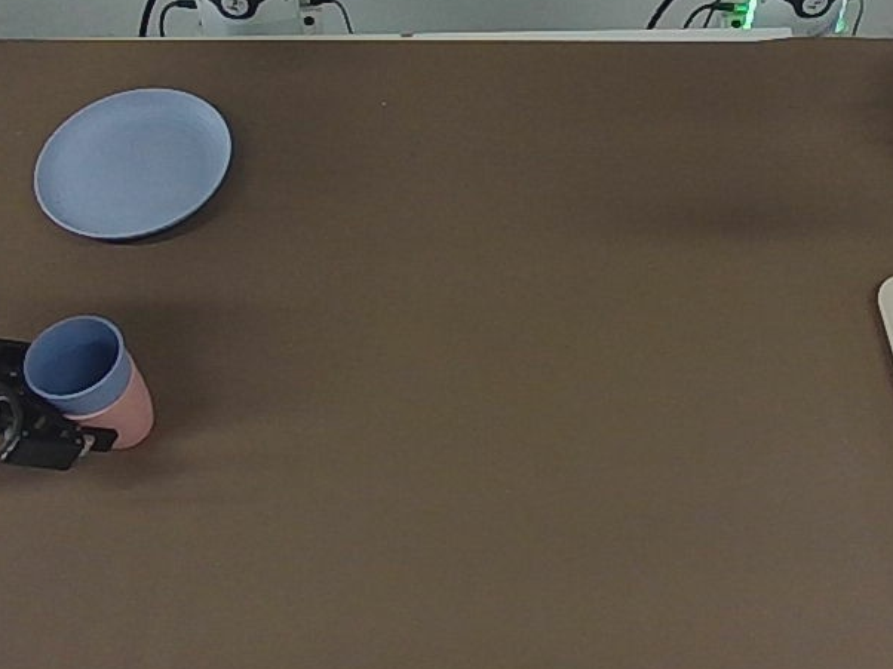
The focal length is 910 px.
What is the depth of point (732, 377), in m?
0.96
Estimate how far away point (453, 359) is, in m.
0.97
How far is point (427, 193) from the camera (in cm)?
109.9
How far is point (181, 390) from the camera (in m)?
0.94
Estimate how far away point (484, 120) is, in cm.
116.6
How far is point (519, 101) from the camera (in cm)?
118.5
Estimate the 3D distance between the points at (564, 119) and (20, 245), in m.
0.66
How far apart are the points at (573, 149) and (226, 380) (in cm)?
48.9
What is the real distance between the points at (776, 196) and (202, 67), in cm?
76.1
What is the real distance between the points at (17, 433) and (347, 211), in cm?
42.3
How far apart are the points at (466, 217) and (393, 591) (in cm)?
42.2
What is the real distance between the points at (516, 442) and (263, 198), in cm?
42.9
